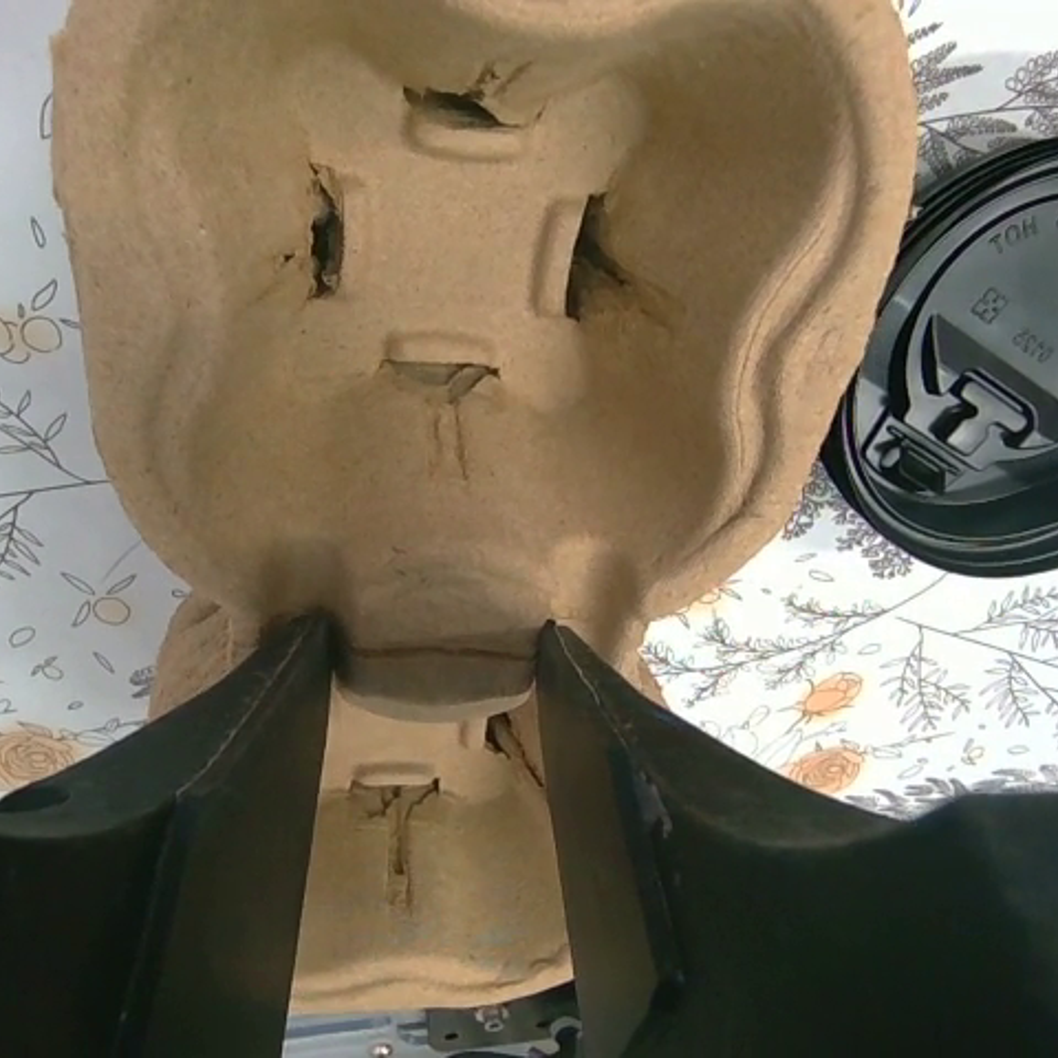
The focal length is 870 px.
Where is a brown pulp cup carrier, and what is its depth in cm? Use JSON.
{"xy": [474, 296], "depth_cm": 15.9}
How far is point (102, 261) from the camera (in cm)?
10.9
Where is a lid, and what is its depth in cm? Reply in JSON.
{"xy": [995, 439], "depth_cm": 19.7}
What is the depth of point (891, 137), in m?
0.105
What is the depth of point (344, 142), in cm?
14.1
